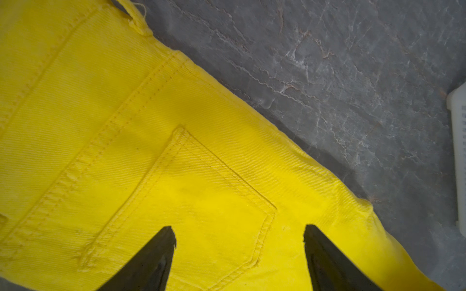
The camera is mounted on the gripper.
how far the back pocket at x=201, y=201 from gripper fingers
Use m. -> 0.058 m
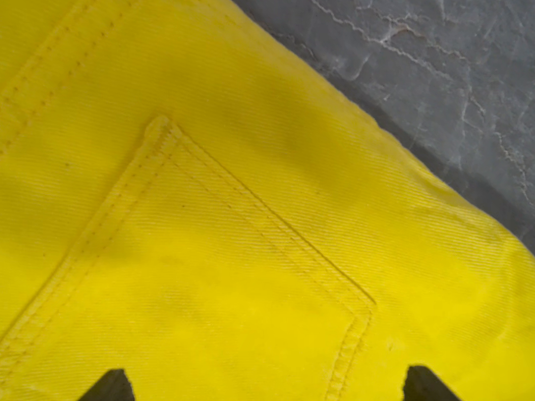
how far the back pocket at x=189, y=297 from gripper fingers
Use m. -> 0.052 m
